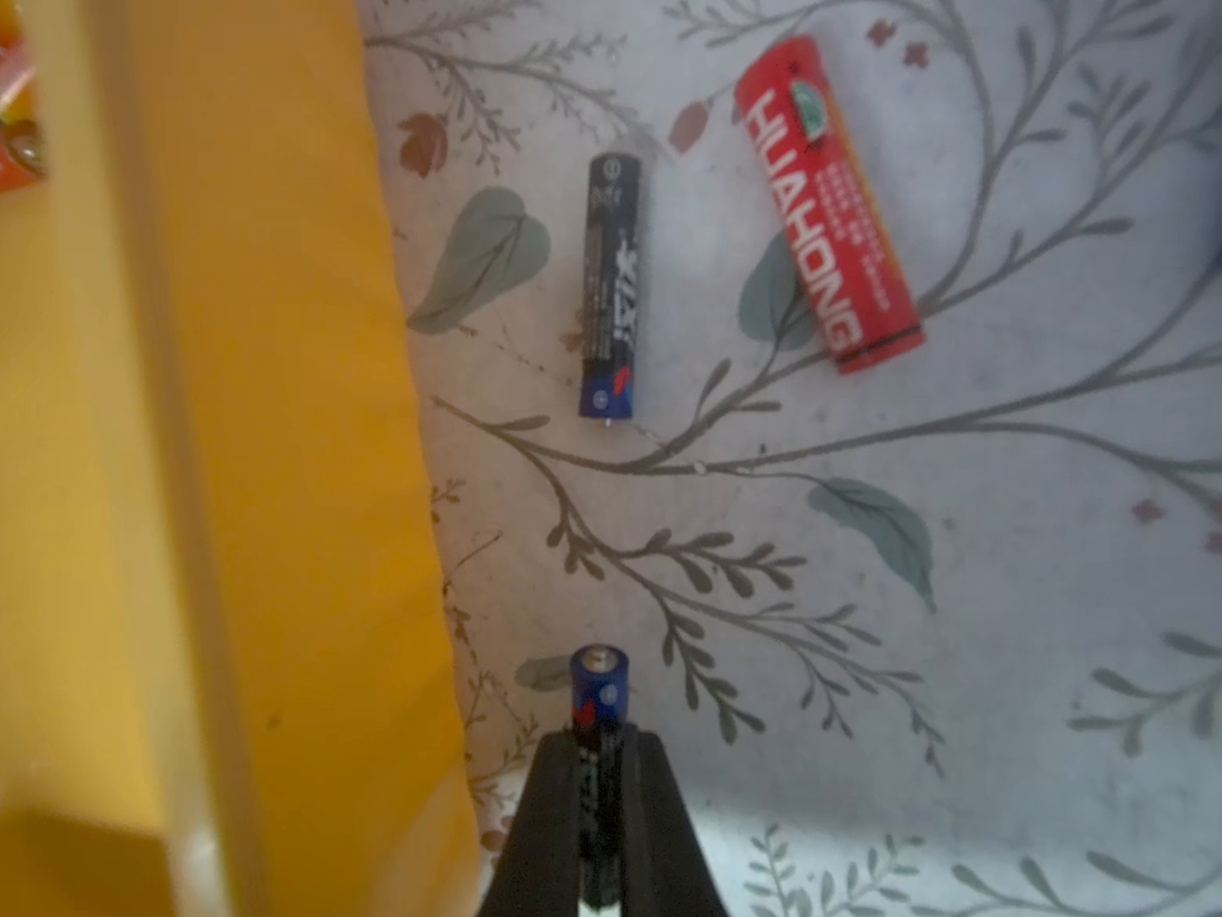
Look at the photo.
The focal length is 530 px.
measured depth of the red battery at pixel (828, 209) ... 8.0 centimeters
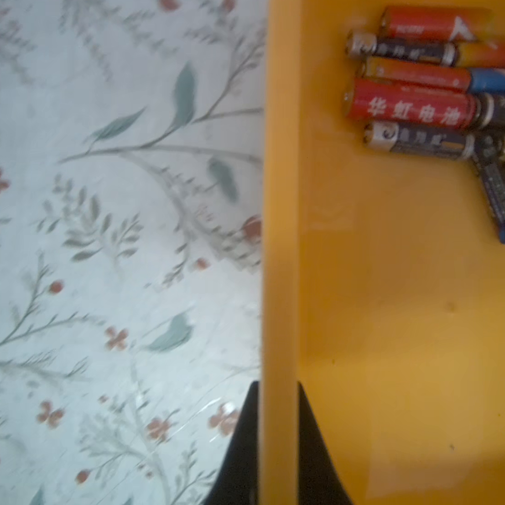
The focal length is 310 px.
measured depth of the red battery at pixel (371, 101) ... 11.8 centimeters
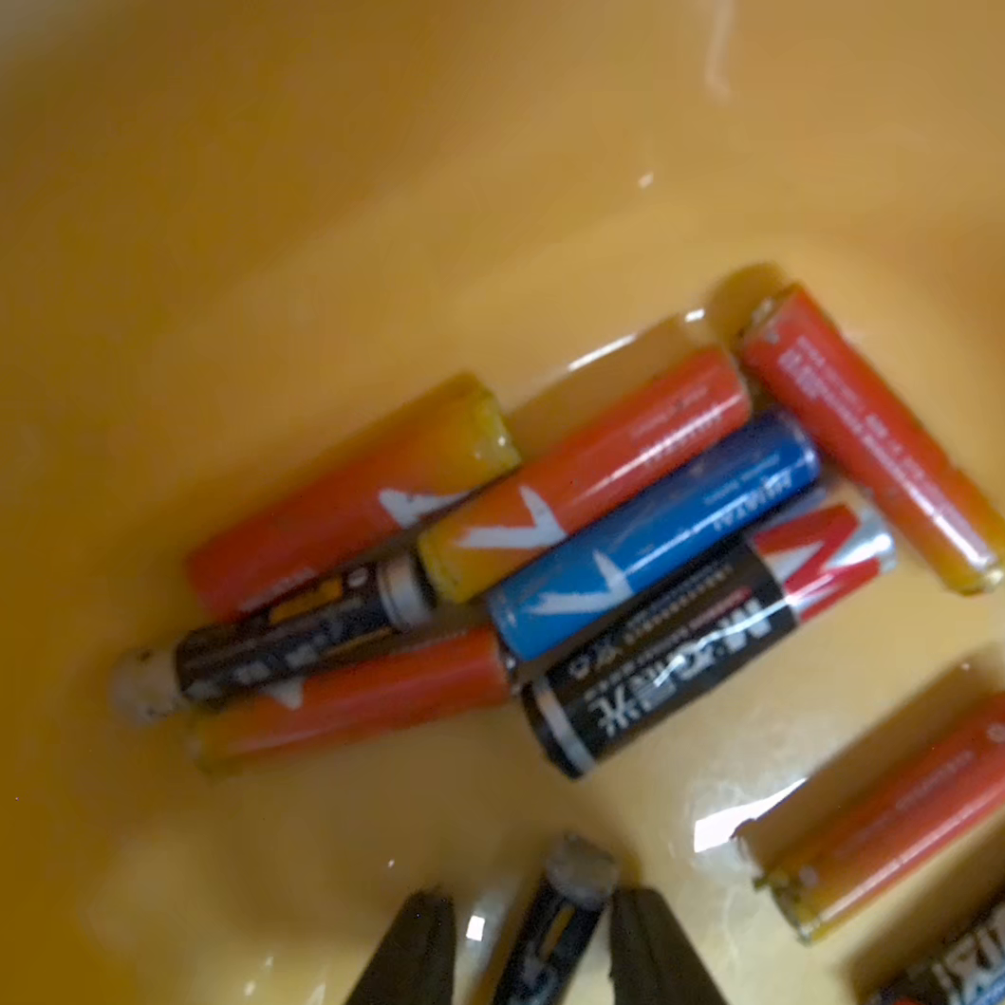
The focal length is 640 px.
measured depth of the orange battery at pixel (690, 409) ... 7.4 centimeters
